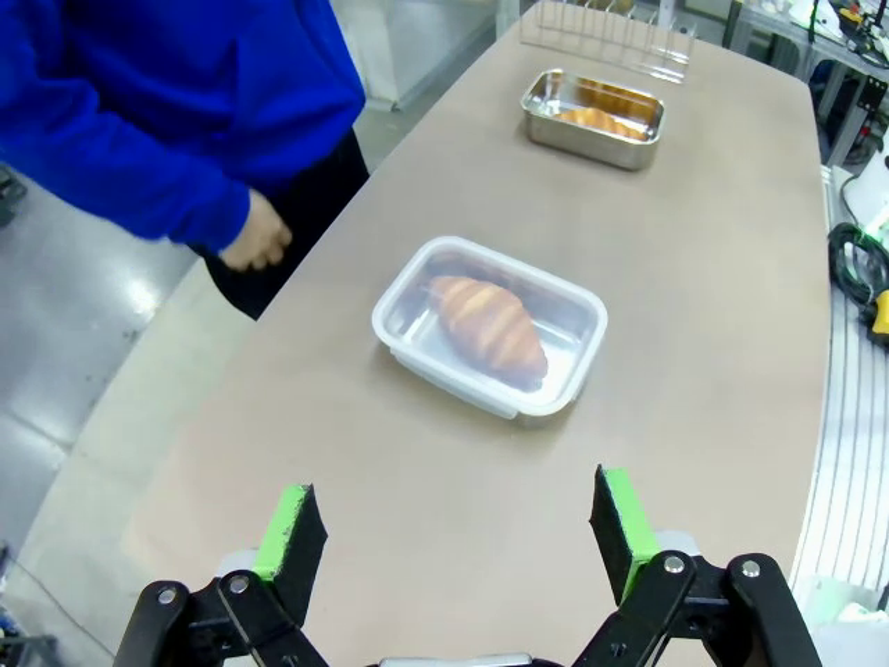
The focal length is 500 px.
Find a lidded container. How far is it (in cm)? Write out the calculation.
Location: (445, 377)
Endpoints: (388, 287), (589, 372)
Span in pixels = sqrt((589 - 388)^2 + (372 - 287)^2) = 218 px
Actual span: about 19.9 cm
Distance from the camera = focal length * actual span / span in pixels = 500 * 19.9 / 218 = 45.6 cm
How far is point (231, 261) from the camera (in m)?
0.549
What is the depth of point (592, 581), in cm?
37.2
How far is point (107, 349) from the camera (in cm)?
164.9
